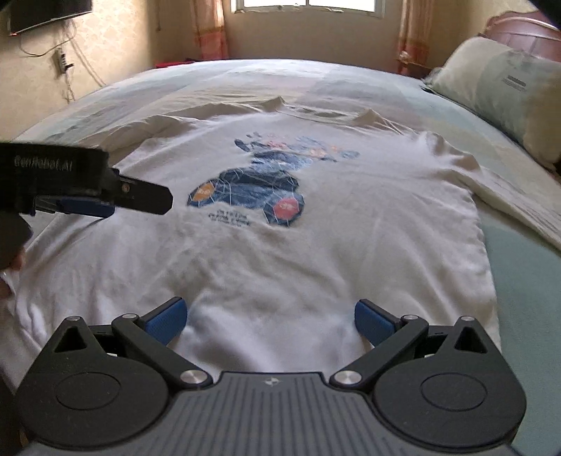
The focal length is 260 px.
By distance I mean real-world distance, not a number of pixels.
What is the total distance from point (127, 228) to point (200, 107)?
0.29m

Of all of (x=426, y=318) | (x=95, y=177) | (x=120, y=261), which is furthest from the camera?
(x=120, y=261)

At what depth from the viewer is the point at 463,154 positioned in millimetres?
291

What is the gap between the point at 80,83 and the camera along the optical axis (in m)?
1.29

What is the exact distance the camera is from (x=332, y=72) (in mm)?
820

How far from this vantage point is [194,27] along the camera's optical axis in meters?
1.89

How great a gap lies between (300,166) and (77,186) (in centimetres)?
21.1

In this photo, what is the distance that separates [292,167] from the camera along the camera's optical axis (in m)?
0.26

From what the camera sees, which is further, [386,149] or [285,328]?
[386,149]

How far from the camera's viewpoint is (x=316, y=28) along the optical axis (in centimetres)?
174.6

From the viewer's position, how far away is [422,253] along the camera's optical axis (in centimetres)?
17.1

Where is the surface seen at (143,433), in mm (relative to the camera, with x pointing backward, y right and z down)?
(-36, -25, 37)

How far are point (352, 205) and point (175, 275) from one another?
0.485 feet

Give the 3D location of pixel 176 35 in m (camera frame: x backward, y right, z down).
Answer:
(-2.002, -1.009, -2.181)

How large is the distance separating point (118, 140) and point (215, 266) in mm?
296

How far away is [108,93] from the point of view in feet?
2.52

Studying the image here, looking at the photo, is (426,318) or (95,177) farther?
(426,318)

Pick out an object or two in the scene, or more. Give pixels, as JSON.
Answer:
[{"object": "window", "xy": [309, 5]}]
